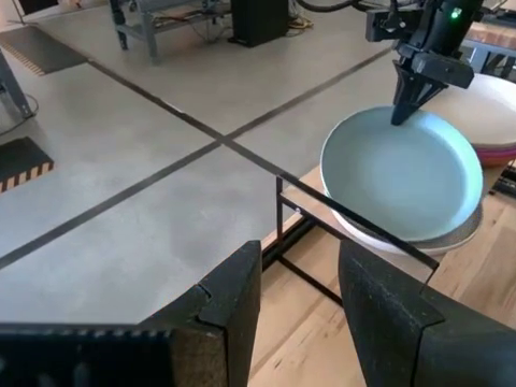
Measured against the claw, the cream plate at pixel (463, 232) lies right.
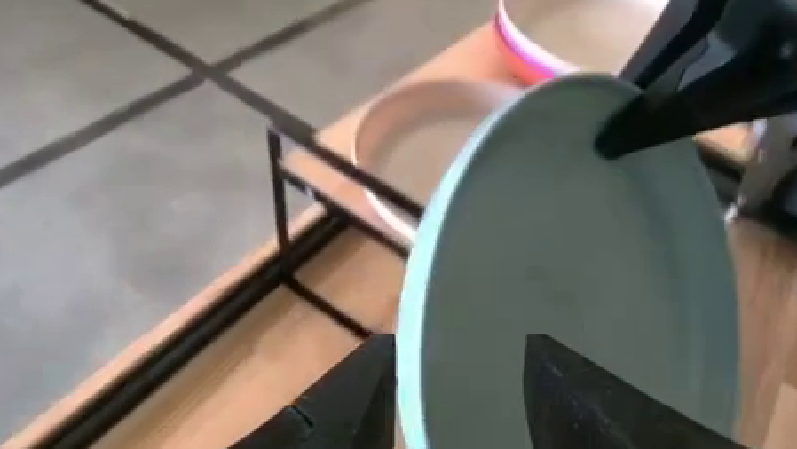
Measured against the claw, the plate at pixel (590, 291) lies right.
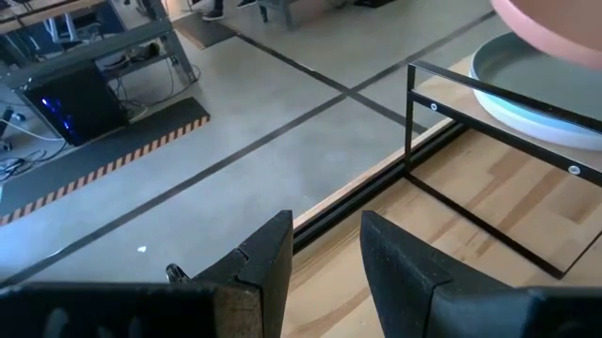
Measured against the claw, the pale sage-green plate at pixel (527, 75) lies right.
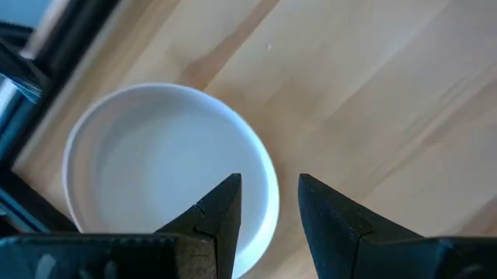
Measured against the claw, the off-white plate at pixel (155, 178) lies left.
